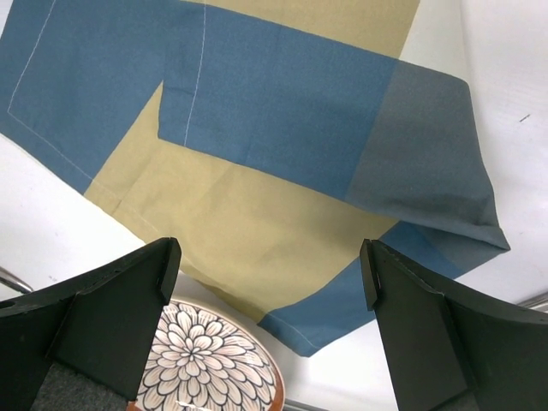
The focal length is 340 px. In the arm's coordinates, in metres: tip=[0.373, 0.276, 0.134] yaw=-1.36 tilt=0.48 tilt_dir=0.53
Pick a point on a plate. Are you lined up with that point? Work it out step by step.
Plate: at (206, 364)
Going straight down, the gripper lands at: (298, 170)
Error right in the image ≈ -0.092 m
Error up in the image ≈ -0.221 m
Image right, in the arm's axes = (cos(yaw), sin(yaw)) = (cos(-1.36), sin(-1.36)) = (0.209, -0.978)
Image up, in the arm's axes = (-sin(yaw), cos(yaw)) = (0.978, 0.209)
Move = error right × image right + error up × image up = -0.092 × (0.209, -0.978) + (-0.221) × (0.978, 0.209) = (-0.235, 0.044) m
Target = tip + move = (0.373, 0.276) + (-0.235, 0.044) = (0.138, 0.320) m
Distance to move = √((-0.235)² + 0.044²) = 0.239 m
Lined up (within 0.02 m)? 0.239 ≥ 0.02, so no
